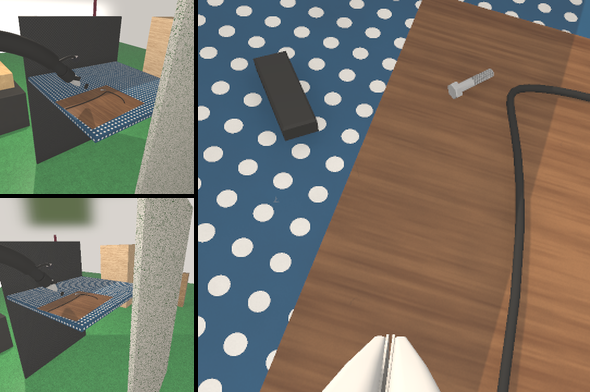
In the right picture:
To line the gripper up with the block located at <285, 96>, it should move 2.8 inches to the left and 2.3 inches up.
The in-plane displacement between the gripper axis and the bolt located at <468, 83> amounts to 1.4 inches to the right and 2.5 inches up.
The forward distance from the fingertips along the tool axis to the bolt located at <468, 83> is 7.3 inches.
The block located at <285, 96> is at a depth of 10.1 inches.
